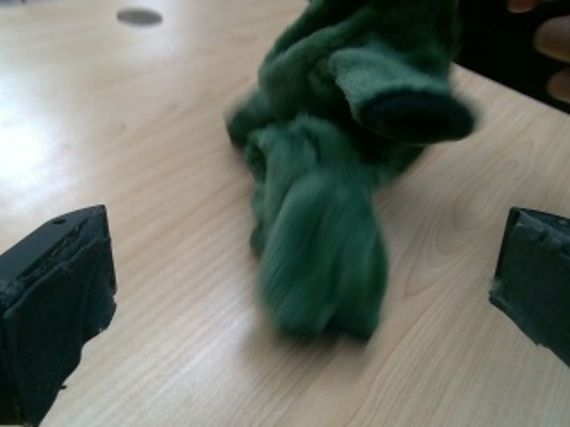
Q1. Let me know the depth of the spot at pixel (560, 367). Measure in centimeters. Round it. Answer in a sentence.
A1. It's roughly 20 cm from the lens.

Q2. Is the spot at pixel (104, 41) less than 20 cm from the camera?
A2. no

Q3. What distance separates the spot at pixel (396, 72) from the camera? Measure in centimeters. Round it. Answer in a sentence.
A3. The spot at pixel (396, 72) sits about 20 cm away.

Q4. Say the depth of the spot at pixel (136, 410). Measure in centimeters. Round it. Answer in a sentence.
A4. The depth is 15 cm.

Q5. Is the spot at pixel (497, 194) nearer the camera than the spot at pixel (41, 379), or is it the reverse? Answer in a sentence.
A5. That's the spot at pixel (41, 379).

